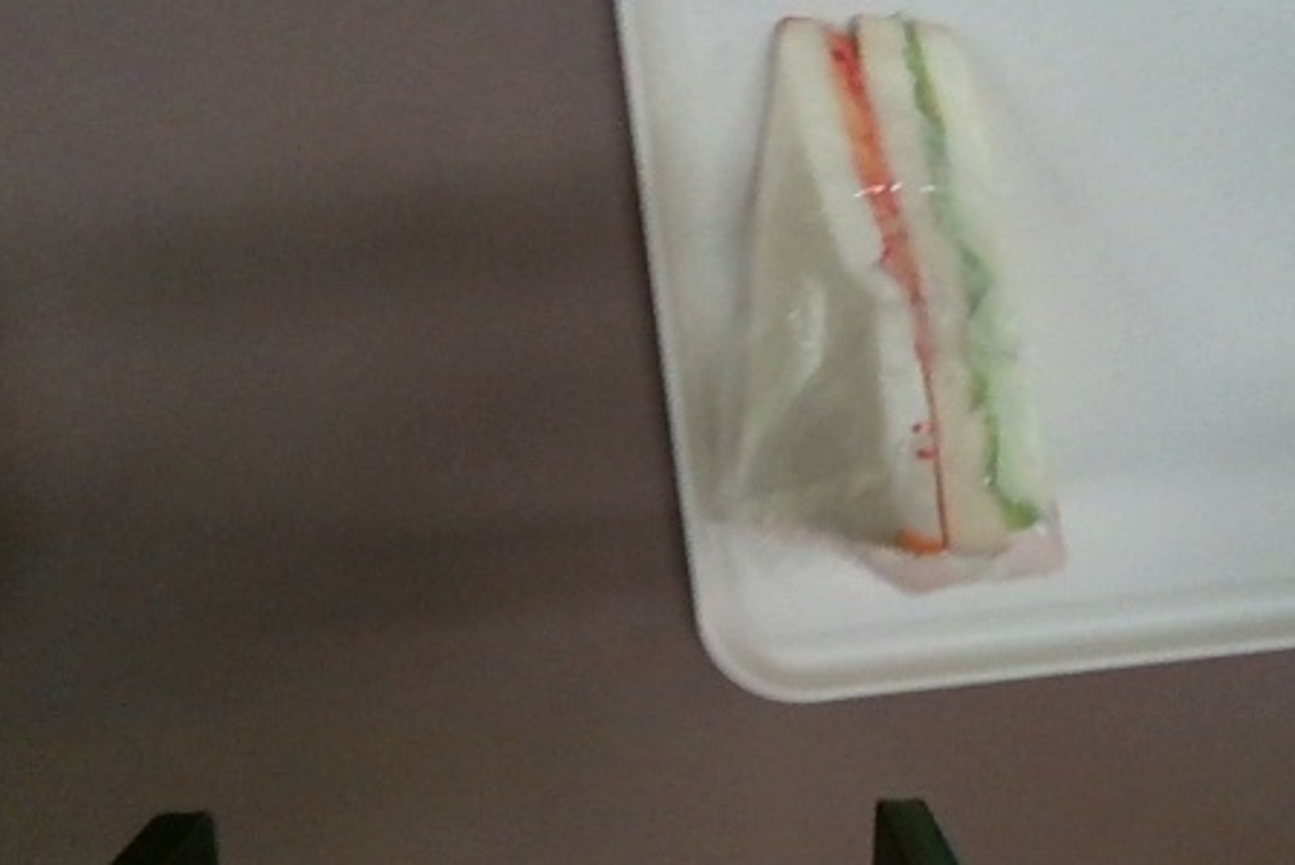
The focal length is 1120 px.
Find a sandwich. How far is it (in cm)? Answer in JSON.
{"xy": [903, 299], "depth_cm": 29.9}
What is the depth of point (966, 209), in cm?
30.8
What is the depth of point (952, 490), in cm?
30.1
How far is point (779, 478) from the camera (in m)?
0.334
